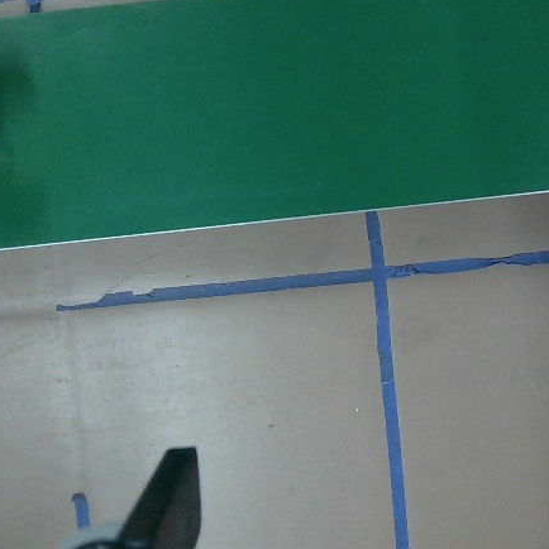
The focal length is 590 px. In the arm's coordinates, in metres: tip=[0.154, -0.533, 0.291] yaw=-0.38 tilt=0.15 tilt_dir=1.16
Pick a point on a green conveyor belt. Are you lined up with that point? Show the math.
Green conveyor belt: at (525, 77)
Where the gripper would land: (346, 335)
Offset right in the image ~ 0.118 m
Offset up in the image ~ 0.173 m
Image right, in the arm's axes = (cos(yaw), sin(yaw)) = (cos(-0.38), sin(-0.38)) = (0.929, -0.371)
Image up, in the arm's axes = (-sin(yaw), cos(yaw)) = (0.371, 0.929)
Move = offset right * image right + offset up * image up = 0.118 * (0.929, -0.371) + 0.173 * (0.371, 0.929) = (0.174, 0.117) m
Goal = tip + move = (0.154, -0.533) + (0.174, 0.117) = (0.328, -0.416) m
Distance to move = sqrt(0.174**2 + 0.117**2) = 0.210 m
Lined up (within 0.02 m)? 0.210 >= 0.02, so no
